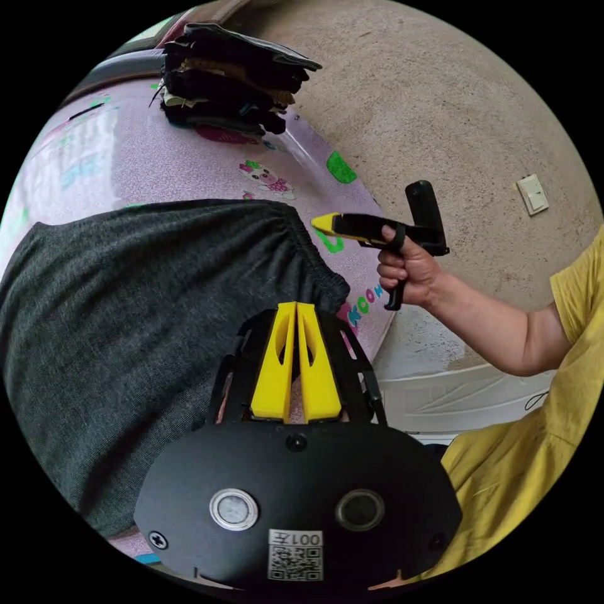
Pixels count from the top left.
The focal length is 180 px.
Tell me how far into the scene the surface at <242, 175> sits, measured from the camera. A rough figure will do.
I'd say 27 centimetres.
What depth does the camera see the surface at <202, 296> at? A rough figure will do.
Close to 16 centimetres.
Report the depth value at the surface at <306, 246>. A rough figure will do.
Somewhere near 24 centimetres.
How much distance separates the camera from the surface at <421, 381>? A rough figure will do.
The surface at <421, 381> sits about 64 centimetres away.
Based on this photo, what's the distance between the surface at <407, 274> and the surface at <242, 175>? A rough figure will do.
Roughly 34 centimetres in a straight line.
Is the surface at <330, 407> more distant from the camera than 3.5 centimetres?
Yes
